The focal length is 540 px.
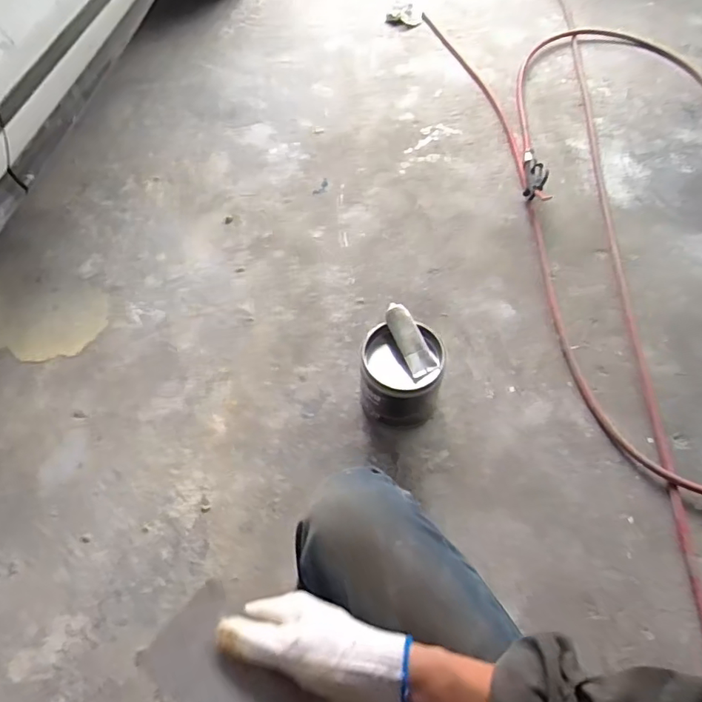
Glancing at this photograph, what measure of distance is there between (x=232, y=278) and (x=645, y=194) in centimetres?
104.5

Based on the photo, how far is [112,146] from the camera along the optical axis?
1.490m

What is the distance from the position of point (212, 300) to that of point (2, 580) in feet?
2.125

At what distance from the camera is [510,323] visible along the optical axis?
118.4cm

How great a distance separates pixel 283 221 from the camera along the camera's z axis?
1.346 m

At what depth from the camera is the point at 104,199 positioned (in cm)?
139.3

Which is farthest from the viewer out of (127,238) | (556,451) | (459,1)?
(459,1)

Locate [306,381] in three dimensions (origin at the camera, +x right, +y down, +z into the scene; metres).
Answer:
(-0.092, 0.064, 1.124)

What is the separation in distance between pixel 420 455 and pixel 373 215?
2.176 ft

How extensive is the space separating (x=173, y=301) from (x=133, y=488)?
0.430m

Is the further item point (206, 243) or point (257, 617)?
point (206, 243)

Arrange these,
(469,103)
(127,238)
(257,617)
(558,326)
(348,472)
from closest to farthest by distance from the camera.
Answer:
(257,617), (348,472), (558,326), (127,238), (469,103)

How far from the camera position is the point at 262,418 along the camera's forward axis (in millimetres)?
1037

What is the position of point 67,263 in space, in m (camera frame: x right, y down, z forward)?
(-0.675, -0.207, 1.286)

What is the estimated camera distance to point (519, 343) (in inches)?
45.08

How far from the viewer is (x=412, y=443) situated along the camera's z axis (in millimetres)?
1043

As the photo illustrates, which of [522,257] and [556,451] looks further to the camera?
[522,257]

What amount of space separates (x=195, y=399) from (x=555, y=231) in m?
0.894

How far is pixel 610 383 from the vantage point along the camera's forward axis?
111.0 centimetres

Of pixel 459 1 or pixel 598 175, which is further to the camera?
pixel 459 1

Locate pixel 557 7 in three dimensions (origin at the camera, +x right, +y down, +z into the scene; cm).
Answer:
(70.6, -117.3, 184.0)

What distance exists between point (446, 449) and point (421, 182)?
2.301 feet

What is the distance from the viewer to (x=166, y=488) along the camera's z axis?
1.007 metres
